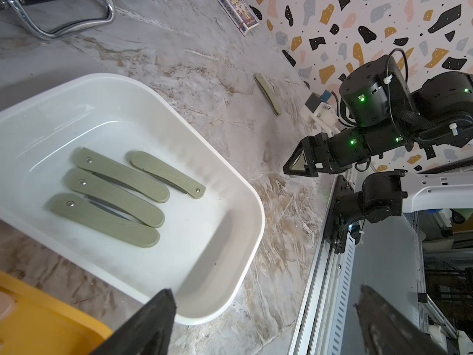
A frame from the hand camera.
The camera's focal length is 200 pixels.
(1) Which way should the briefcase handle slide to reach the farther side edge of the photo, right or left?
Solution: Right
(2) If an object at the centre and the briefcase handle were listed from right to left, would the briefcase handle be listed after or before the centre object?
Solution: After
